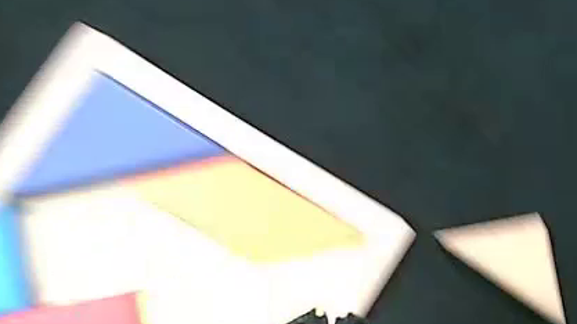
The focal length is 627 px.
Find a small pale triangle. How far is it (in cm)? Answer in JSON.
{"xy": [511, 261], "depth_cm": 20.6}
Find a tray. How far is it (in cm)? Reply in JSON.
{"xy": [234, 132], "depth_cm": 19.9}
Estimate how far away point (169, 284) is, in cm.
19.6
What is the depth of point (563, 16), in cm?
21.6
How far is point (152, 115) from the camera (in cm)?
19.7
